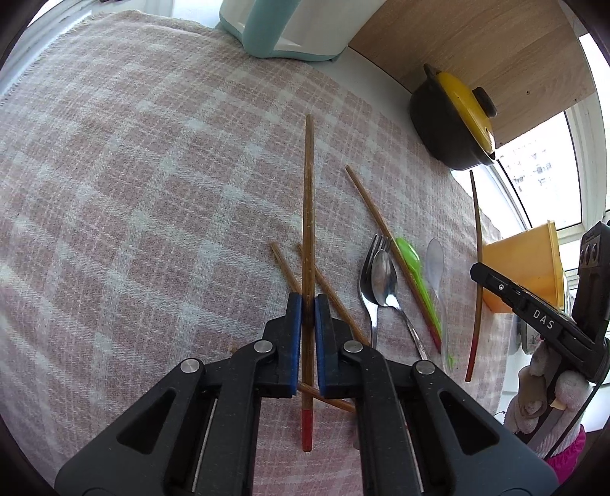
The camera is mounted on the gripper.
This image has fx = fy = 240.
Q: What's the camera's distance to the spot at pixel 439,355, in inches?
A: Roughly 8.2 inches.
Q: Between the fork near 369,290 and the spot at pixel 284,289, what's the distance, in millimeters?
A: Somewhere around 69 millimeters.
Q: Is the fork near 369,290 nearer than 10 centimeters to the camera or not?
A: no
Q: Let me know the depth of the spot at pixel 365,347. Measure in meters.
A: The depth is 0.077 meters.
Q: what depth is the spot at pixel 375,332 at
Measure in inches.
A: 6.8 inches, roughly.
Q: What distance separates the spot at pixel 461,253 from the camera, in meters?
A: 0.267 meters.
